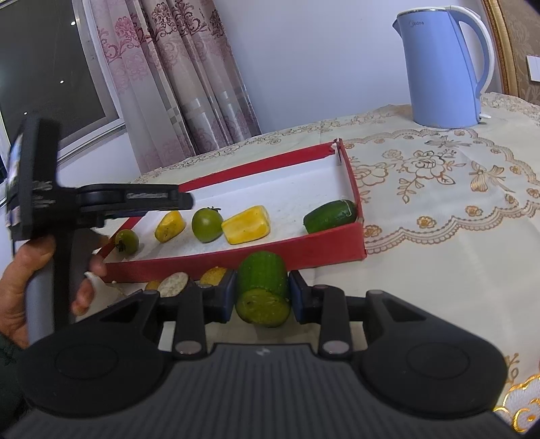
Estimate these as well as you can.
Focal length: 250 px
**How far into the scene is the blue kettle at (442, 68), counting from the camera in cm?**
29.7

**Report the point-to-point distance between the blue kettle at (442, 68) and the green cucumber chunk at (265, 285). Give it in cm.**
46.4

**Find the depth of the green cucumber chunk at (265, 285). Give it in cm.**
11.8

